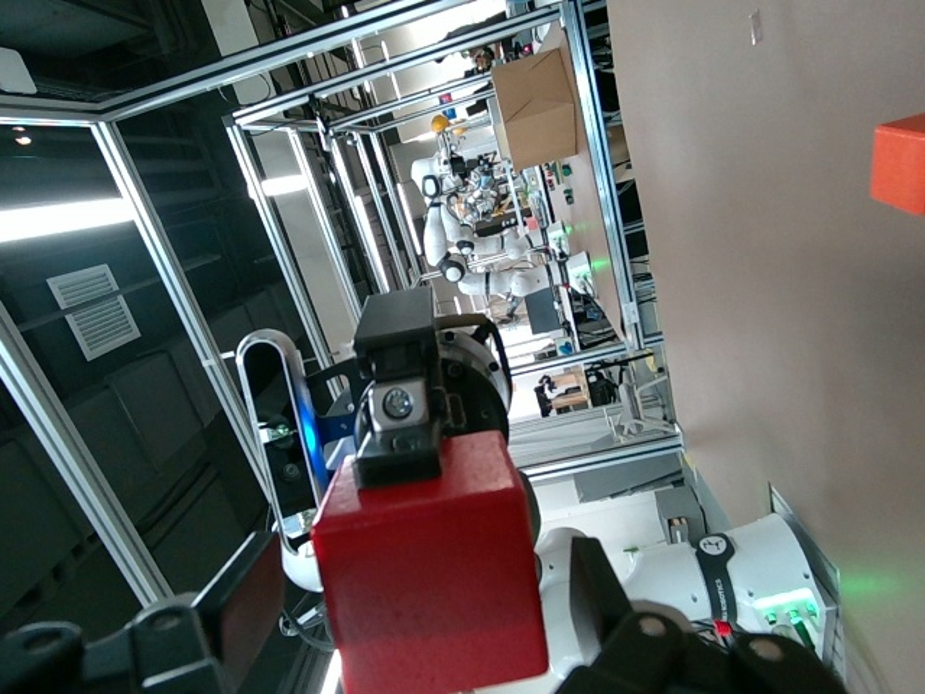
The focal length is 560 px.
The z-distance from the camera to the red block located at [428, 571] is 6 inches.
